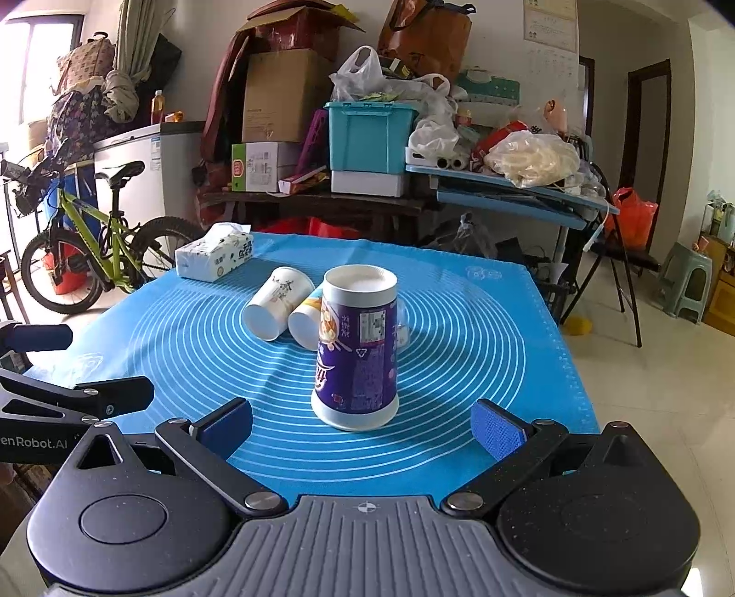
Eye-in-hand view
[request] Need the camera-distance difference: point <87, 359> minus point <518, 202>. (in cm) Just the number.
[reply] -69.7
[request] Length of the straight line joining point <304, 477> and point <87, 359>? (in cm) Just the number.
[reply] 31.6
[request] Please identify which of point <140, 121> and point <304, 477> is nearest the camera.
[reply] point <304, 477>
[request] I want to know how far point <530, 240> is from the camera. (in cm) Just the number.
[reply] 138.5
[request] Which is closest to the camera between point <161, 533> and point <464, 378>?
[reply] point <161, 533>
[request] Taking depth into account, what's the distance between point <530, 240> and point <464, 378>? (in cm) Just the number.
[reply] 129.2
